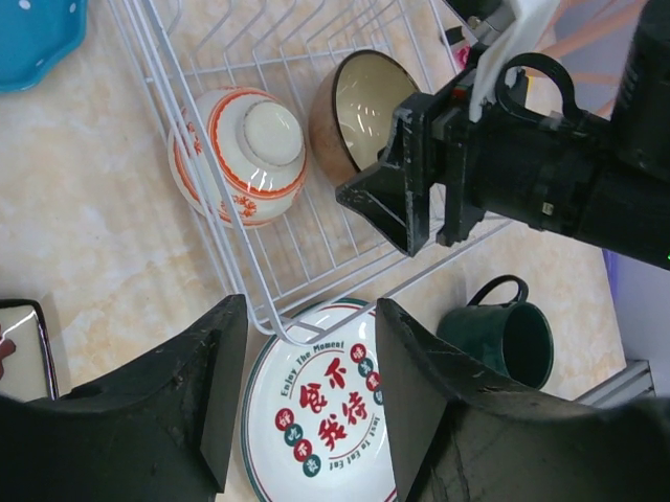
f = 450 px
Turning the camera which way, left or right, would succeed in moving the dark green mug toward the centre of the frame?
Right

Holding the dark green mug still, which way must the gripper be shifted, left or right as the camera sees it, to end up at the dark green mug?
Right

